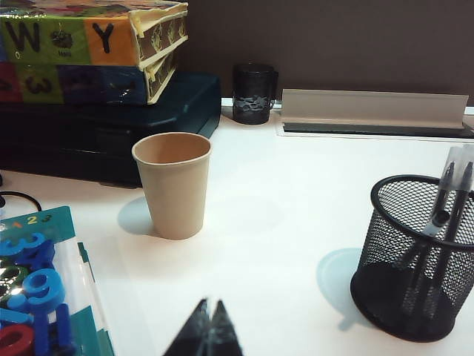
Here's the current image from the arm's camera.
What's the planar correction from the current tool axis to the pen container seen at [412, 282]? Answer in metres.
Right 0.127 metres, down 0.099 metres
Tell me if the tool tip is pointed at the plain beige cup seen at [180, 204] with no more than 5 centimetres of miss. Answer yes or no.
No
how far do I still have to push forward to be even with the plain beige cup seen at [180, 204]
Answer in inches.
Approx. 8.1 inches
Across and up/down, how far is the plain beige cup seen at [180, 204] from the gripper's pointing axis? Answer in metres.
Left 0.053 metres, down 0.099 metres
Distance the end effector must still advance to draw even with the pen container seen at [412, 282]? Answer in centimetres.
Approx. 10.9 centimetres
